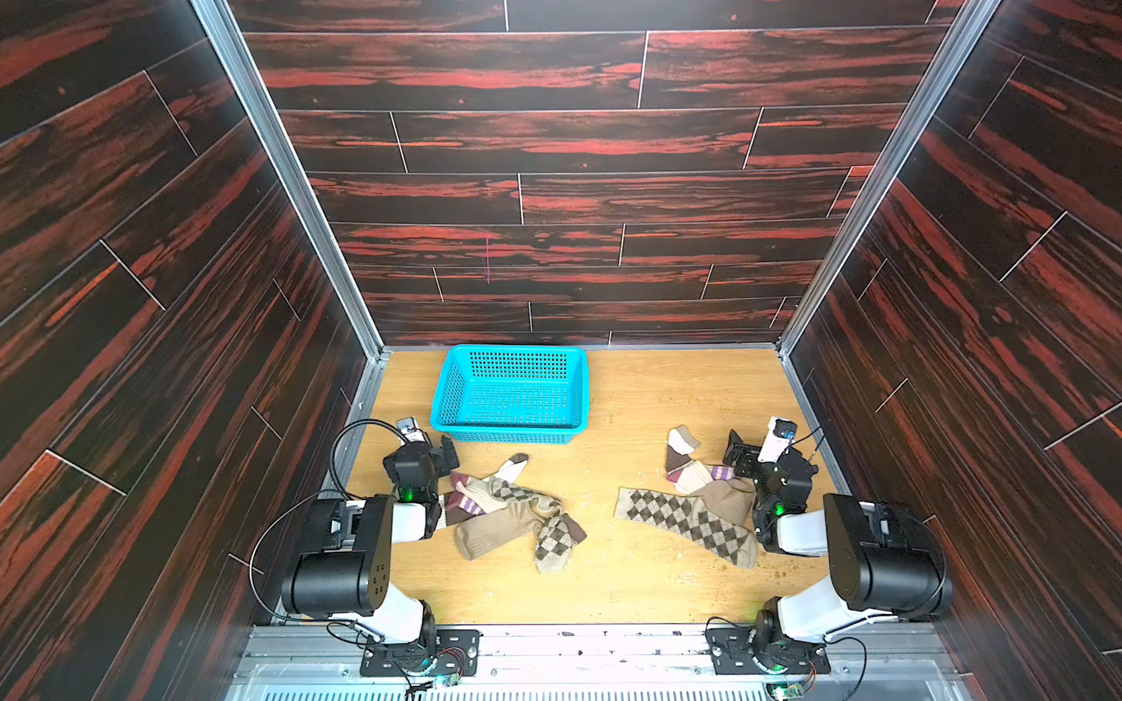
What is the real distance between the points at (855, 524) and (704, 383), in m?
0.68
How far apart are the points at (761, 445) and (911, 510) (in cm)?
31.5
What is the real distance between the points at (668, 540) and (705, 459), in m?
0.22
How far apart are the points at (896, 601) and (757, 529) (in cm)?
27.3
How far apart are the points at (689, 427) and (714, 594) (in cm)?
38.1
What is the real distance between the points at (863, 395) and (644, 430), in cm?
48.2
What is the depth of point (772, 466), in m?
0.73
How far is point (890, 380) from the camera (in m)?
0.86
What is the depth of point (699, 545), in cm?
87.3
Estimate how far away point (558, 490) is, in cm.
94.1
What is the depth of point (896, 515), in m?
0.50
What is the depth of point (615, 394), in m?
1.12
